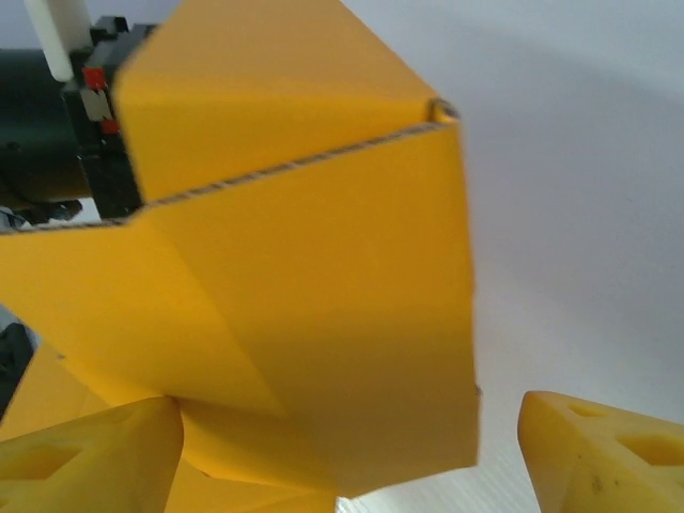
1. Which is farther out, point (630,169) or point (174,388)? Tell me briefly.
Point (630,169) is more distant.
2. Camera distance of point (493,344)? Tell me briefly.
Close to 25.2 cm.
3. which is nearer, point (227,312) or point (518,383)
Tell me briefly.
Point (227,312) is nearer.
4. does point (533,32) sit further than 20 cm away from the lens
Yes
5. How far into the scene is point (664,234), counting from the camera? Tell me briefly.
I'd say 24.0 cm.
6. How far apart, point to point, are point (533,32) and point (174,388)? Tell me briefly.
37.0 cm
